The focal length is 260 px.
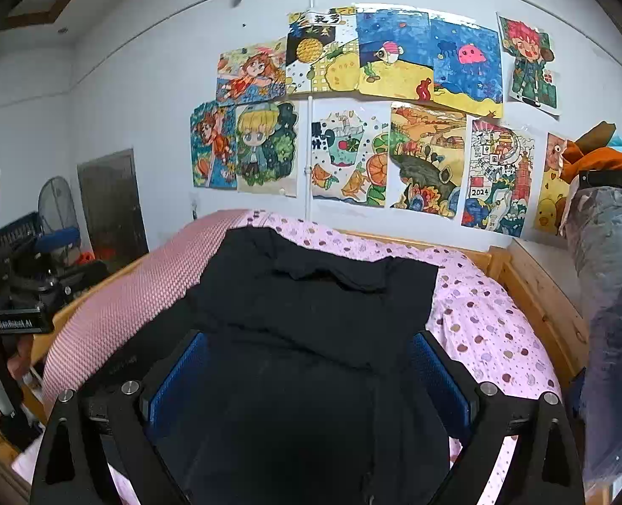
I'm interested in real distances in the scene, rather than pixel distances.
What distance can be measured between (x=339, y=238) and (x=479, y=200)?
51.3cm

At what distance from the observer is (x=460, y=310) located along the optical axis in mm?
462

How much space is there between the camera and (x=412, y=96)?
676 mm

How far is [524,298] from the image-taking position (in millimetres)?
537

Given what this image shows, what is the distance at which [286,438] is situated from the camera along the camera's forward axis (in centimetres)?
23.9

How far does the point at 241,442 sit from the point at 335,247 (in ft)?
1.831

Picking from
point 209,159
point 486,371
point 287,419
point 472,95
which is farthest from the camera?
point 209,159

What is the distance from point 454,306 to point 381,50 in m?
0.791

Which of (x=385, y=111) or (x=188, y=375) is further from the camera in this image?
(x=385, y=111)

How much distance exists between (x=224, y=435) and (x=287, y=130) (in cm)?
89.5

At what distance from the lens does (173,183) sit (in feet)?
3.633

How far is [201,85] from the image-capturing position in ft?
2.827

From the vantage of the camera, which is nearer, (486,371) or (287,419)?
(287,419)

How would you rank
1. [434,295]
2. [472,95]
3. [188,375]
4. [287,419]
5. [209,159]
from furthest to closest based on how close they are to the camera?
[209,159] > [472,95] > [434,295] > [287,419] > [188,375]

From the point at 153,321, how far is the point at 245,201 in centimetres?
69.5

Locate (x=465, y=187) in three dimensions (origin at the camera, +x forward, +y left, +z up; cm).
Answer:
(74.2, -51.7, 21.9)

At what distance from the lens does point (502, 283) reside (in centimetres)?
68.6

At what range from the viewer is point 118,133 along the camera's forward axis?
1.094 m

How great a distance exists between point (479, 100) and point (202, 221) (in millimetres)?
965

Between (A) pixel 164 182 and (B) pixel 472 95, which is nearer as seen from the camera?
(B) pixel 472 95

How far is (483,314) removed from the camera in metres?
0.439

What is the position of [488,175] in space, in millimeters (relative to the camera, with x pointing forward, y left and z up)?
(696, -595, 262)

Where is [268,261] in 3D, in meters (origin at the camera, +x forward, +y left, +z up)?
(0.588, 0.097, -0.020)
